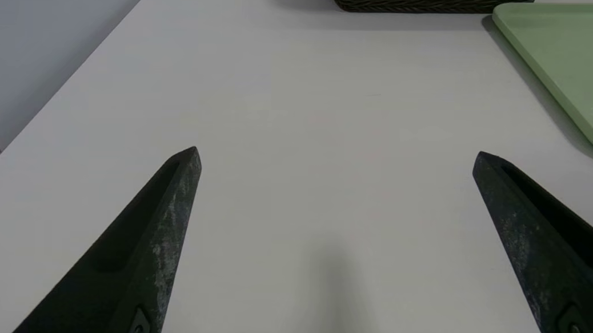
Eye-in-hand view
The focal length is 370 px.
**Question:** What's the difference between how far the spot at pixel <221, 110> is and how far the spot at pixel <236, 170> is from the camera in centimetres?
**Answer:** Roughly 5.0cm farther from the camera.

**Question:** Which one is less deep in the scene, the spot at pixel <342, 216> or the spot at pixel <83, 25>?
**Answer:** The spot at pixel <342, 216>.

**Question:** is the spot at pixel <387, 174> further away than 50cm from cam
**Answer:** nope

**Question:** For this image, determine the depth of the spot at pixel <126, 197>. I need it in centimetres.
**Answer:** It's about 23.5cm away.

